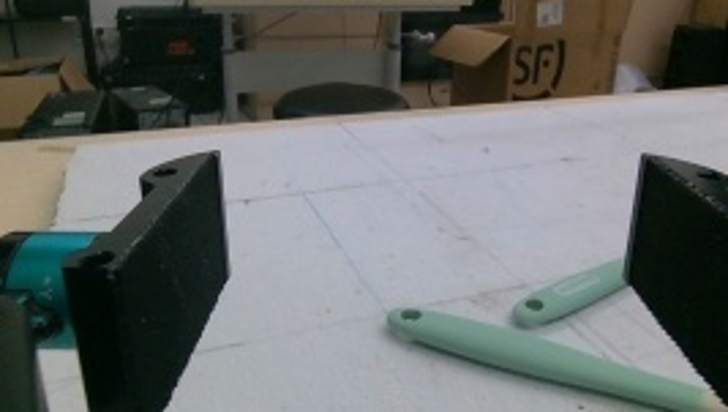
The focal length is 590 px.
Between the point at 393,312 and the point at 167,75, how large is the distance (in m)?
2.71

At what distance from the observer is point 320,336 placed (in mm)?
224

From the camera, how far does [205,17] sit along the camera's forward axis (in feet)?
8.61

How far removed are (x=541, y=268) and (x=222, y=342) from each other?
0.469 ft

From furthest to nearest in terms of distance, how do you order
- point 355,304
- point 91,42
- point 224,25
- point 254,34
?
point 91,42 > point 254,34 > point 224,25 > point 355,304

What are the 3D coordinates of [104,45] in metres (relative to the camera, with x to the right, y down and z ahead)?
(-1.233, -0.767, 2.770)

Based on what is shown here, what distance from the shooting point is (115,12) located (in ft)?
8.99

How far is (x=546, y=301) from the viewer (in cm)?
23.4

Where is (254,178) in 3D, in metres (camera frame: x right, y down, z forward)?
(-0.067, -0.017, 0.364)

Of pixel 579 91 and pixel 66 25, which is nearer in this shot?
pixel 579 91

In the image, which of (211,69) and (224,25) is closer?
(224,25)

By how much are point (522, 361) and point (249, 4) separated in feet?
4.92

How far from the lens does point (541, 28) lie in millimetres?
1793

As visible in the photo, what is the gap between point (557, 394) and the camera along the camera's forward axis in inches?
7.77

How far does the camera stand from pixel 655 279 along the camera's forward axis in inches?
3.86

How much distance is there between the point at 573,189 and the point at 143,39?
2657 mm

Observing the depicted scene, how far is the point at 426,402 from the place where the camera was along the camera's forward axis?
7.62 inches

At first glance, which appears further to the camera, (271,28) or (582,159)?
(271,28)

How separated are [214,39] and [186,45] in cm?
12.7

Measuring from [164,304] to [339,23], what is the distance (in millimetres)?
2275

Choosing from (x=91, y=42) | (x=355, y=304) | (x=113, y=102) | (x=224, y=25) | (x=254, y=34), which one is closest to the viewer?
(x=355, y=304)

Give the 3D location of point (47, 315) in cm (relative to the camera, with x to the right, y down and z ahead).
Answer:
(-4.0, 1.4, 7.6)

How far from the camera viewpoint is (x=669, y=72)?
10.241ft
